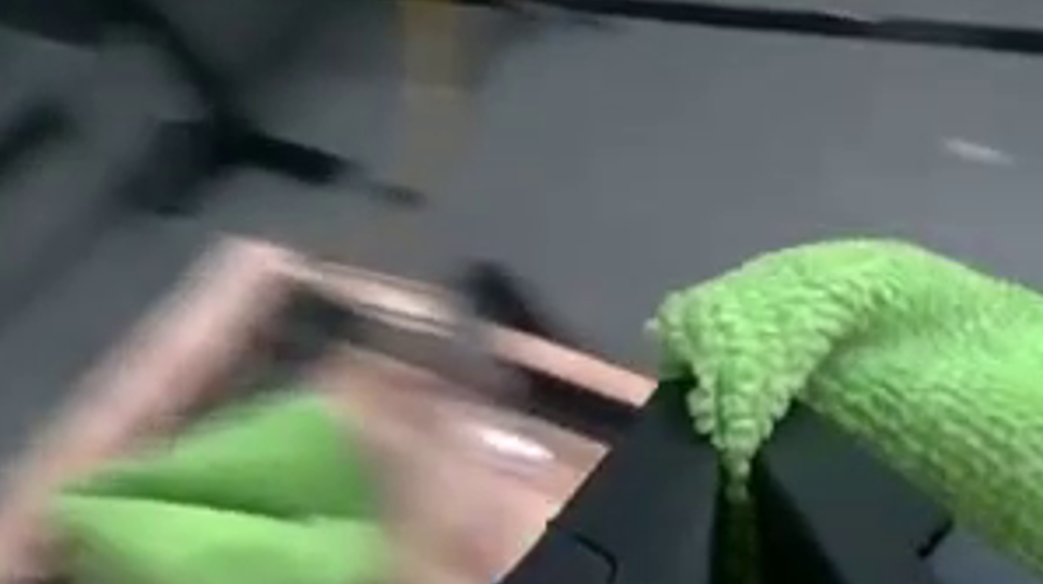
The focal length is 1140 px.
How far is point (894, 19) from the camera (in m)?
2.271
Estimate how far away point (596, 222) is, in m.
2.188
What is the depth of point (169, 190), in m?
2.937
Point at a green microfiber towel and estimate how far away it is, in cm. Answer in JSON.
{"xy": [225, 533], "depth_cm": 53.3}
